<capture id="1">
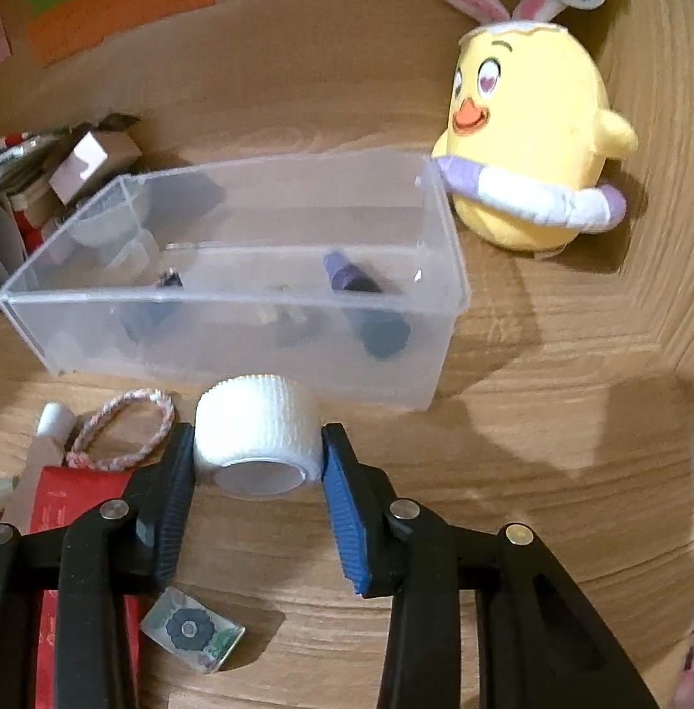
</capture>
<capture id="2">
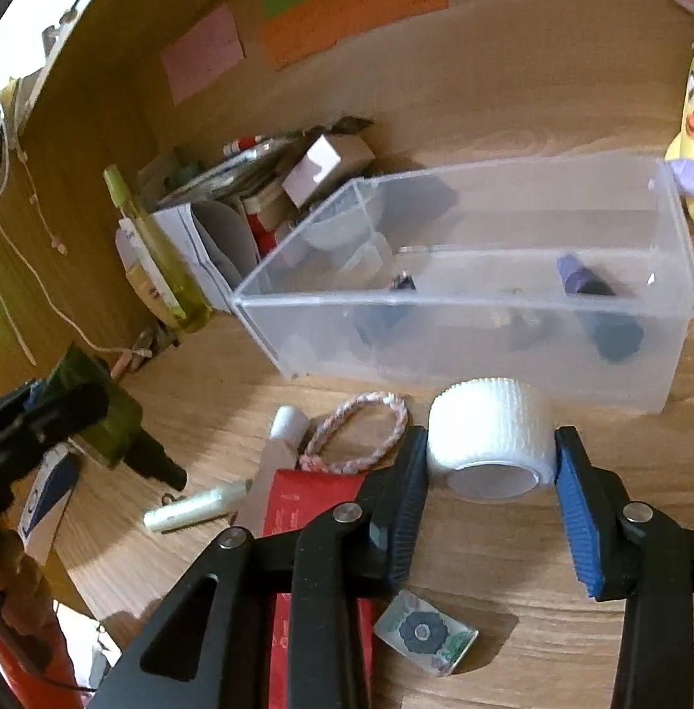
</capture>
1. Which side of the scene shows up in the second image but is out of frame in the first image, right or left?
left
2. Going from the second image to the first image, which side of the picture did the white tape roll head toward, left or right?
left
